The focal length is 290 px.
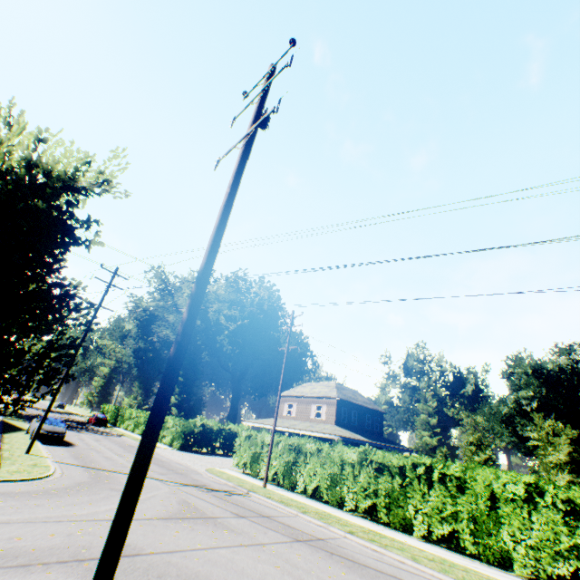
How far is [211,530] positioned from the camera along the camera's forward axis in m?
9.63

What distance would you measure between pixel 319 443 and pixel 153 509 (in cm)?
1038

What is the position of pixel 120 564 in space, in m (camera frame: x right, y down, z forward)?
(-3.85, 6.25, 6.61)

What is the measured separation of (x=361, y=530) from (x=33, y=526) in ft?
37.9

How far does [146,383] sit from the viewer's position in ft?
238

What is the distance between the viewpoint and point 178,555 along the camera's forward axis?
7.53 meters

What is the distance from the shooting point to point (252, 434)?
2336cm

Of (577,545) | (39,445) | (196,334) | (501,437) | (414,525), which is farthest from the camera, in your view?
(196,334)

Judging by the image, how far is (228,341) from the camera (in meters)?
60.4

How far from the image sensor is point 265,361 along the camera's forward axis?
217 feet

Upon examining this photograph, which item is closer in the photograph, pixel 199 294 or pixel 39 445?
pixel 199 294

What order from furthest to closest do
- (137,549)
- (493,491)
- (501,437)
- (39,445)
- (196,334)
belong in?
(196,334) > (501,437) > (39,445) > (493,491) > (137,549)

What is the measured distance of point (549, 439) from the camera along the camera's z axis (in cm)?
2708

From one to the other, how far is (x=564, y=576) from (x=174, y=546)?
41.5ft

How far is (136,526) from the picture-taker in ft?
29.2

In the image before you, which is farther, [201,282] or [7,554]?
[7,554]

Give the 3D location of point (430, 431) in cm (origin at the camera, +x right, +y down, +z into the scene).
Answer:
(3259, 3301, 6750)

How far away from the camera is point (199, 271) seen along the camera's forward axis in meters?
5.05

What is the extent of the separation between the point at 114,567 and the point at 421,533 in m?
13.9

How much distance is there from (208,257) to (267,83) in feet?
16.4

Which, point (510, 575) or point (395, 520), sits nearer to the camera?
point (510, 575)

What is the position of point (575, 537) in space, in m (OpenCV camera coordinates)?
(9.53, 8.26, 9.66)

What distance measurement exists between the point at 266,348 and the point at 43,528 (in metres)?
59.0
